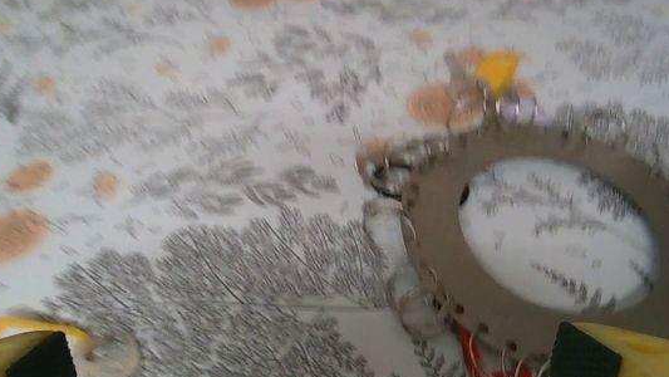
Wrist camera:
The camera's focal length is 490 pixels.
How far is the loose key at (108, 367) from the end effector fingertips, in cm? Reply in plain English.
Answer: The gap between the jaw tips and the loose key at (108, 367) is about 13.8 centimetres.
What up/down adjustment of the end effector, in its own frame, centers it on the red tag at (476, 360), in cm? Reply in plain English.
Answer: The up/down move of the end effector in its own frame that lines it up with the red tag at (476, 360) is 7.5 centimetres down.
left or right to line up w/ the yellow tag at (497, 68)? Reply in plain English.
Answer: From the hand's current position, the yellow tag at (497, 68) is to the right.
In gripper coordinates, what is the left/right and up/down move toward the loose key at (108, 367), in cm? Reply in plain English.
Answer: The sideways and vertical offset from the gripper's axis to the loose key at (108, 367) is 8.0 centimetres left and 8.5 centimetres down.
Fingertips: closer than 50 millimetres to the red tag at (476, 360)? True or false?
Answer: False.
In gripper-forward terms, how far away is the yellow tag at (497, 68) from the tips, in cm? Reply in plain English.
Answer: To be level with the yellow tag at (497, 68), the gripper must still advance 23.0 centimetres.
